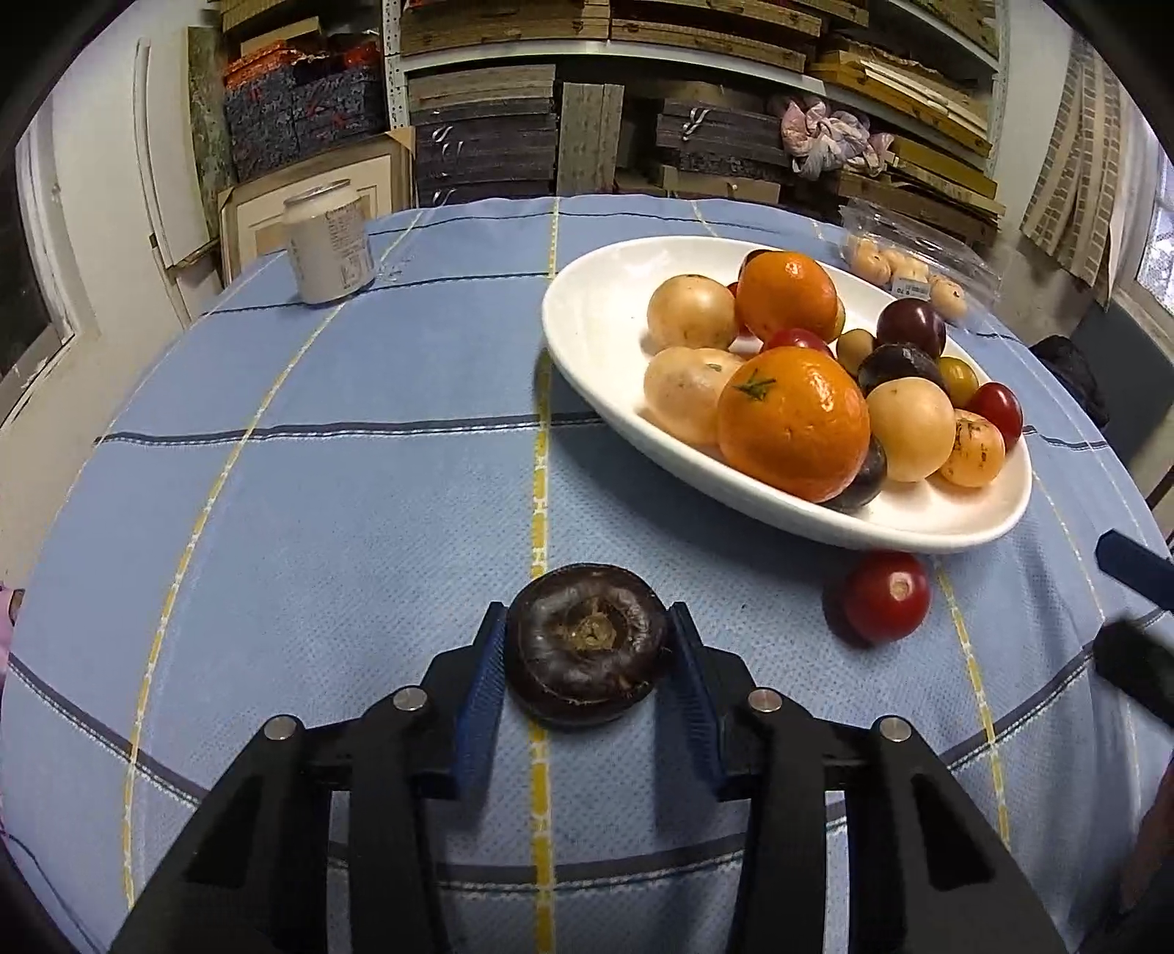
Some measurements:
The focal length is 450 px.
Question: To drag the small red fruit near (x=886, y=591) away from the centre of the photo, which way should it be pulled, left or right?
Answer: right

Question: A curtain drawn across the picture starting from the right side would cover which first, the dark fruit near (x=588, y=627) or the small red fruit near (x=886, y=591)?
Answer: the small red fruit

